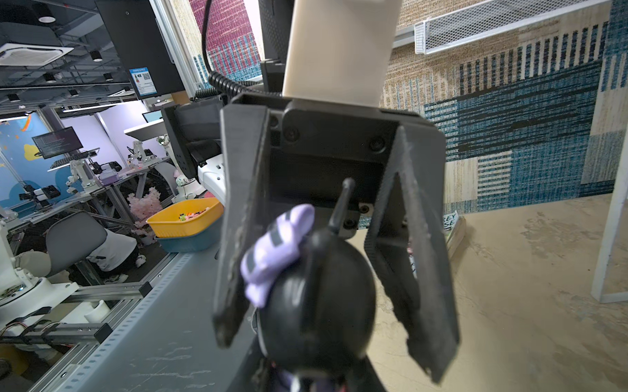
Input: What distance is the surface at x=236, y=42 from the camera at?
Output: approximately 55.8 cm
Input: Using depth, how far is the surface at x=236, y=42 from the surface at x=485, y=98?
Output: approximately 59.0 cm
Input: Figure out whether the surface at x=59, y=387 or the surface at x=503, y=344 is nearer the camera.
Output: the surface at x=503, y=344
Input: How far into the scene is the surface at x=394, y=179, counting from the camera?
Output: approximately 10.3 cm
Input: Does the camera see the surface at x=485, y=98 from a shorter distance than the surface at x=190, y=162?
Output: no
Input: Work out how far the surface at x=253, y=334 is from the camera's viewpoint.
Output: approximately 42.5 cm
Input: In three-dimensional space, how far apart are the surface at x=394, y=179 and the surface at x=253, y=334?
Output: approximately 43.0 cm
